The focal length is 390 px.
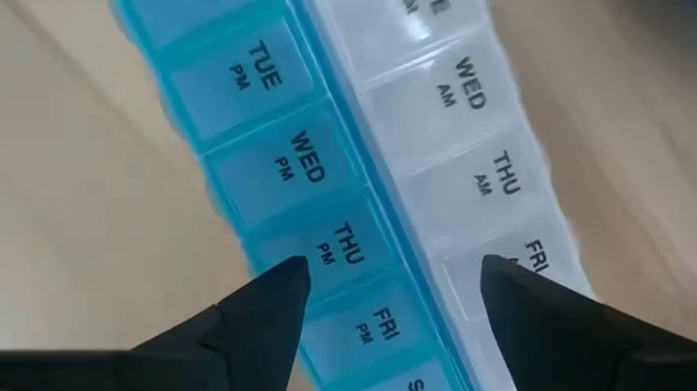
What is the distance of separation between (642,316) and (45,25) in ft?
0.797

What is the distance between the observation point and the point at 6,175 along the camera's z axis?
12.1 cm

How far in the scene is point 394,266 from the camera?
12.3 centimetres

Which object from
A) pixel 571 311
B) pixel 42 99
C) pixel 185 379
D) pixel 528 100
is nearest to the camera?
pixel 185 379

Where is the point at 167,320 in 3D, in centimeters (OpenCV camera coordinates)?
(-6.3, 4.3, 13.4)

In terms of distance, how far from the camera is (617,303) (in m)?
0.159

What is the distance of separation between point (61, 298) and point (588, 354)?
150mm

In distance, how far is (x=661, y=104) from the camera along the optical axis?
0.147m

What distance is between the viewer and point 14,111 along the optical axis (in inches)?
4.65

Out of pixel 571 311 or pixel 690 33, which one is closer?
pixel 571 311

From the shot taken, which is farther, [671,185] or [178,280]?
[671,185]

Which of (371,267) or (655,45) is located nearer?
(371,267)

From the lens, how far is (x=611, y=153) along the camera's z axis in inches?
5.81

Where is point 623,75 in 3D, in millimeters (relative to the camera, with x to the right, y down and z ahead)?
(103, -45, 143)

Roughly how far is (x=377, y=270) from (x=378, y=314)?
0.049ft

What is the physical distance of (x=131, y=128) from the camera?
0.123 m

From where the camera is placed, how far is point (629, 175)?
150mm

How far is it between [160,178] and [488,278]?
105 millimetres

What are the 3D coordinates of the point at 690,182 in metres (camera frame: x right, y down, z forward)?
(0.140, -0.005, 0.154)

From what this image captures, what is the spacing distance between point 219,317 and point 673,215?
18.0 cm

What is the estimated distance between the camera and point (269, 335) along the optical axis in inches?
2.95

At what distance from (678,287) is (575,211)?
64mm

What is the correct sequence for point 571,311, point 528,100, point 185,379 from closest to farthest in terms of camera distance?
point 185,379 < point 571,311 < point 528,100
